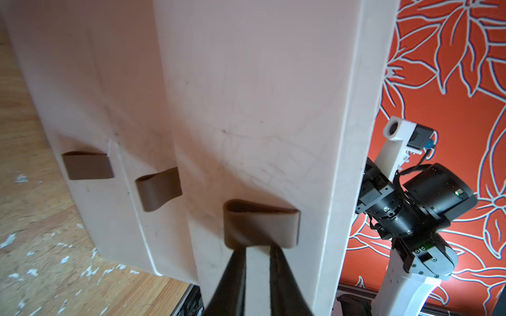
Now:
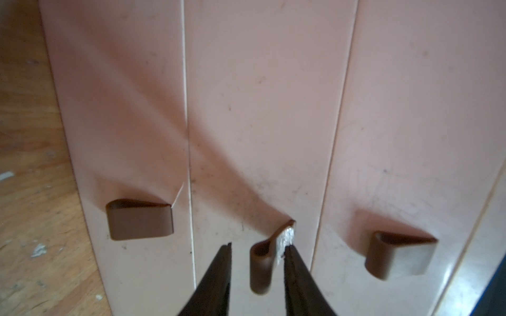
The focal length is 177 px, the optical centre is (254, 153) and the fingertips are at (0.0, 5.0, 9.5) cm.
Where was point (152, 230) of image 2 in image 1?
[97, 172]
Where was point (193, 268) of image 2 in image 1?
[133, 205]
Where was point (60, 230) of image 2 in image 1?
[38, 168]
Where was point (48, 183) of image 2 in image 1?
[23, 132]
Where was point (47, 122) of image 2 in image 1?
[16, 88]
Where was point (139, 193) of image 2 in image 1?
[87, 147]
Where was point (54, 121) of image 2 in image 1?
[22, 88]
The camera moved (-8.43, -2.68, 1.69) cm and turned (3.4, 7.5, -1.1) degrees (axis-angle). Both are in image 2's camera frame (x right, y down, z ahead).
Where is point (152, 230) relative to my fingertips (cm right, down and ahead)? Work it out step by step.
Match in image 1: (97, 172)
Lens distortion: small
With the camera's turn undone = (97, 172) rotated by (-3.4, -7.5, 1.1) degrees = (48, 182)
Shift in x = 48 − 152 = -104 px
Pixels from centre = 48 − 254 = -206 px
Depth = (focal length × move right − pixels from centre × move ahead) ÷ shift = (177 × (-8.43) − (-206) × 1.69) ÷ (-104) = (-1492.11 − (-348.14)) ÷ (-104) = -1143.97 ÷ (-104) = 11.0 cm
Right of the camera ≈ -6.4 cm
Down from the camera ≈ 4.5 cm
Offset = (right, down, depth) − fingertips = (-6.4, 4.5, 11.0) − (0.0, 5.0, 9.5) = (-6.4, -0.5, 1.5) cm
Between the fingers? no
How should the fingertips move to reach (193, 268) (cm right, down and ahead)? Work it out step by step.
Match in image 1: (133, 205)
Lens distortion: small
With the camera's turn undone = (133, 205) rotated by (-3.4, -7.5, 1.1) degrees = (91, 220)
Shift in x = 91 − 193 = -102 px
Pixels from centre = 91 − 254 = -163 px
Depth = (focal length × move right − pixels from centre × move ahead) ÷ shift = (177 × (-8.43) − (-163) × 1.69) ÷ (-102) = (-1492.11 − (-275.47)) ÷ (-102) = -1216.64 ÷ (-102) = 11.9 cm
Right of the camera ≈ -4.2 cm
Down from the camera ≈ 7.2 cm
Offset = (right, down, depth) − fingertips = (-4.2, 7.2, 11.9) − (0.0, 5.0, 9.5) = (-4.2, 2.2, 2.4) cm
Between the fingers? no
